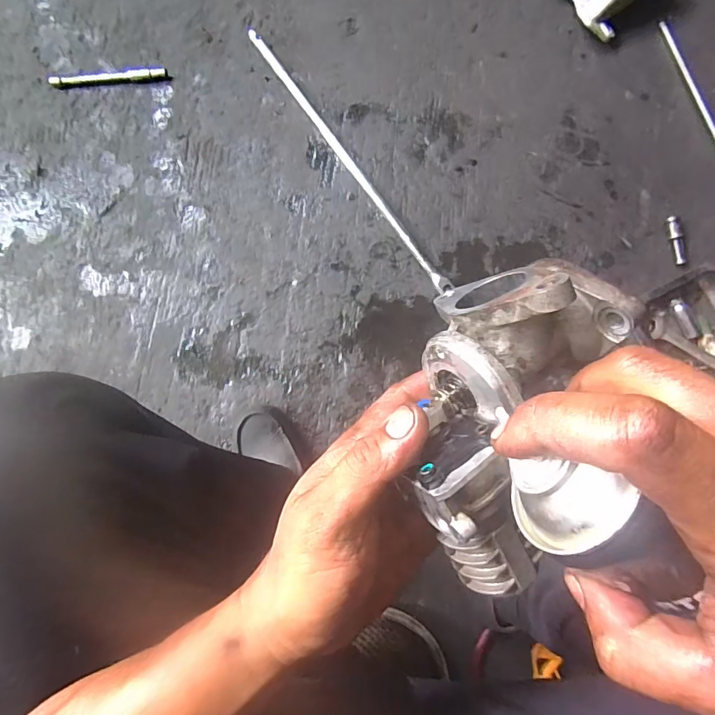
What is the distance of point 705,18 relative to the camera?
74.5 centimetres

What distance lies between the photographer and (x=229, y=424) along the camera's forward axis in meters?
0.697

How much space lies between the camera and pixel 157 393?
0.702 metres

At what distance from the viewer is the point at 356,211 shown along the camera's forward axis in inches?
28.69

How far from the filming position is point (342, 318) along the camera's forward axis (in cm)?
71.2

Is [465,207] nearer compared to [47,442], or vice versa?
[47,442]

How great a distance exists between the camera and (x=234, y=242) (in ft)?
2.390

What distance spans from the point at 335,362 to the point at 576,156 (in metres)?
0.529

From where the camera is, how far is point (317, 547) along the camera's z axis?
186 millimetres

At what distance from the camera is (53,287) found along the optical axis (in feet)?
2.381

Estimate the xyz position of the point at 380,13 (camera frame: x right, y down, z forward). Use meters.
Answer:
(0.039, -0.593, 0.754)

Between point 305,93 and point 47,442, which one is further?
point 305,93

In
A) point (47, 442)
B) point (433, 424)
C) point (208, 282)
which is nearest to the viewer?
point (433, 424)

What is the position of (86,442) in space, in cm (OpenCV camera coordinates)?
(-17.0, 5.3, 27.4)

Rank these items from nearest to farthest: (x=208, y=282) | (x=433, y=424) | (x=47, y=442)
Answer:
(x=433, y=424) → (x=47, y=442) → (x=208, y=282)

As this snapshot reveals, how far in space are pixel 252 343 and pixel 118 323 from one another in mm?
224

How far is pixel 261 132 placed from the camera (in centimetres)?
75.2

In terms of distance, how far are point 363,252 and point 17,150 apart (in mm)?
624

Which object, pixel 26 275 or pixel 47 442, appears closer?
pixel 47 442

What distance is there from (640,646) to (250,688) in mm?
174

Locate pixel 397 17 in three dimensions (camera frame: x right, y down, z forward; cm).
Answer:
(6.9, -58.5, 75.4)

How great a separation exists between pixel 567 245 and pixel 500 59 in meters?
0.348

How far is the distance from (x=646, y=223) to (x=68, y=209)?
96.5cm
